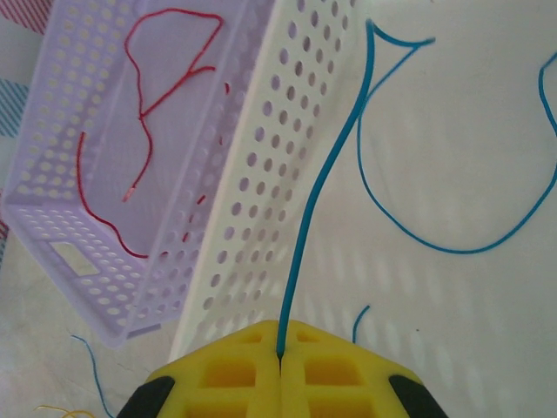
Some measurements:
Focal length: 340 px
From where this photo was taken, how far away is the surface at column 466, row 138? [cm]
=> 19.5 centimetres
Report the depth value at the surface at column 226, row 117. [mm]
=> 218 millimetres
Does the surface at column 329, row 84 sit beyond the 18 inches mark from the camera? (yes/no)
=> No
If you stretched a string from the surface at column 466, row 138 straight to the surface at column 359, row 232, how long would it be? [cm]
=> 8.5 centimetres
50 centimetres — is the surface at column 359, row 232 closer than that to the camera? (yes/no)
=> Yes
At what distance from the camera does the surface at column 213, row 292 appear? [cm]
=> 20.6 centimetres
